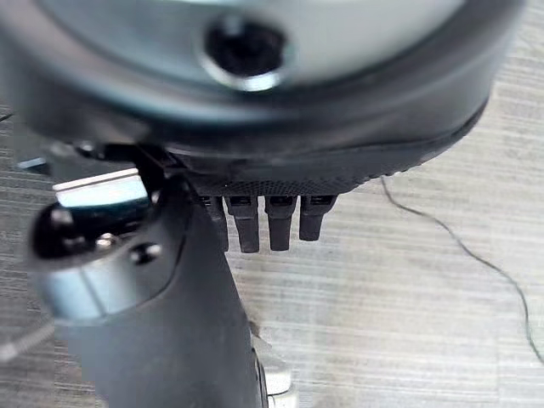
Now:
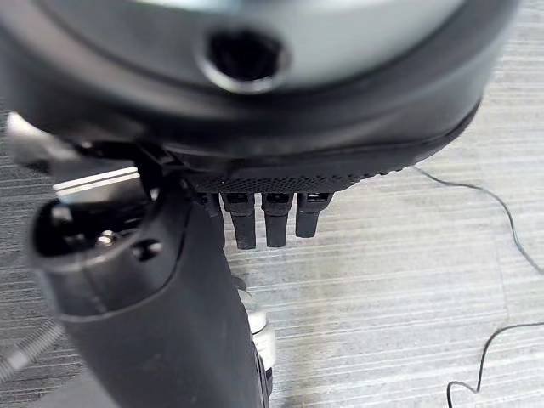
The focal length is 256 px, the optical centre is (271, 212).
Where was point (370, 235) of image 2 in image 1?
[369, 289]
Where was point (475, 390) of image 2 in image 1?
out of view
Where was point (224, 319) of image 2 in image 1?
on the gripper
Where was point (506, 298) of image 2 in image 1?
[498, 380]
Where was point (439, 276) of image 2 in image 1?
[434, 345]
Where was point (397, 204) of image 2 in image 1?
[401, 263]
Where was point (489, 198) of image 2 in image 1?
[496, 273]
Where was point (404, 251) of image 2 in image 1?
[401, 311]
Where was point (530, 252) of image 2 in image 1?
[533, 336]
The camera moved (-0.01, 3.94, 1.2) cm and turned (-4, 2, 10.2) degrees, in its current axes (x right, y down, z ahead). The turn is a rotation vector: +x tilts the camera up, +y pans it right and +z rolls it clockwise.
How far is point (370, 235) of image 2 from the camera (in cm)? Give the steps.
In image 1: (369, 289)
Lens distortion: small
Without the rotation = (369, 289) rotated by (4, -2, -10.2) degrees = (368, 252)
Disparity in y = 252 - 235 = 17 px
Pixels from centre = 252 - 212 = 40 px
Depth = (focal length * move down - pixels from centre * move ahead) / disparity = (256 * 3.94 - 40 * 1.2) / 17 = (1008.64 - 48) / 17 = 960.64 / 17 = 56.5 cm
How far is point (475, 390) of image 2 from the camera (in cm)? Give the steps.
In image 1: out of view, so can't triangulate
Depth by eye: about 55.9 cm
